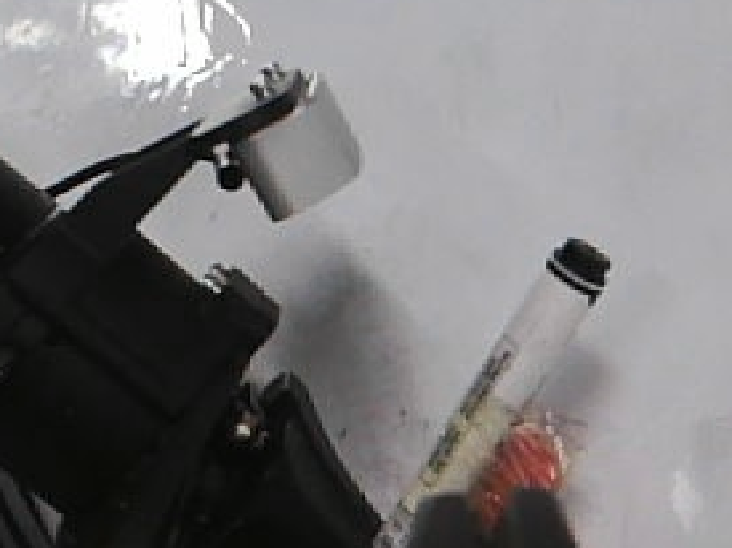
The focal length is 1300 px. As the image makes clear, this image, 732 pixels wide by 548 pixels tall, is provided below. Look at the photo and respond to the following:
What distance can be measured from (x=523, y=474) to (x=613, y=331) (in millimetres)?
46

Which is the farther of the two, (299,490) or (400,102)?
(400,102)

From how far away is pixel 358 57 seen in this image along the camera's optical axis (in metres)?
0.46

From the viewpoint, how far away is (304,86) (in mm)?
307

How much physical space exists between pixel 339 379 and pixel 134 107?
178 mm

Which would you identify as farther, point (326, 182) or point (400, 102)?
point (400, 102)

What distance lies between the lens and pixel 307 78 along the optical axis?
309 mm

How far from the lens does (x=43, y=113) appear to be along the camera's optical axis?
1.870 ft

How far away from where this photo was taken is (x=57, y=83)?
1.880 ft

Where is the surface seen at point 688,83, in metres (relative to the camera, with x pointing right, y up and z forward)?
(0.092, 0.054, 0.365)

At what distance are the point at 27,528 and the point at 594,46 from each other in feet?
0.79

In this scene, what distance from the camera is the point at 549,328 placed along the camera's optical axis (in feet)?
1.11

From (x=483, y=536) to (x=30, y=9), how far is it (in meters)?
0.55

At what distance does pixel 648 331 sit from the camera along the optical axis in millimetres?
344

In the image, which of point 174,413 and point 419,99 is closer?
point 174,413

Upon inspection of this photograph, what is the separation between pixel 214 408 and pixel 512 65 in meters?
0.16

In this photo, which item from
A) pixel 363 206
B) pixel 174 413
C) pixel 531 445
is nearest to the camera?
pixel 174 413

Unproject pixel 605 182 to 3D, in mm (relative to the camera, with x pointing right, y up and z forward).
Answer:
(69, 26, 370)

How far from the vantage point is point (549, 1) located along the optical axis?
41.0 centimetres

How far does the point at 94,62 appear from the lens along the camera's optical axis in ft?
1.84

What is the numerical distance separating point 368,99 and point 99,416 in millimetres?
185

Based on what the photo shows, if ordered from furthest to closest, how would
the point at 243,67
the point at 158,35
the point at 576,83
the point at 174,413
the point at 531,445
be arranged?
the point at 158,35, the point at 243,67, the point at 576,83, the point at 531,445, the point at 174,413

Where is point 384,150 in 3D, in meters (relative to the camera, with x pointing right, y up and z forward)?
(0.006, 0.041, 0.432)
